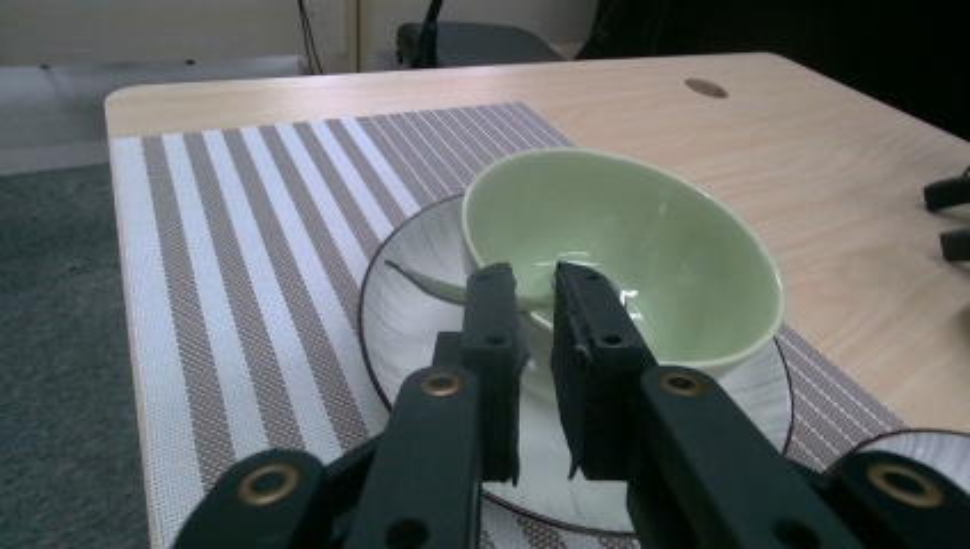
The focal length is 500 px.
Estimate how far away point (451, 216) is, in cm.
25.3
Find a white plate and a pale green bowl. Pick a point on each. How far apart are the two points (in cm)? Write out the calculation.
White plate: pixel (406, 316), depth ≈ 22.0 cm
Pale green bowl: pixel (563, 204), depth ≈ 23.3 cm
Gap across the image ≈ 8.8 cm
Depth gap = 23.3 - 22.0 = 1.3 cm
Distance = sqrt(gap across the image^2 + depth gap^2) = sqrt(8.8^2 + 1.3^2) = 8.9 cm
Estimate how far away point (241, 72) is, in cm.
154.4
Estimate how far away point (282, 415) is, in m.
0.192
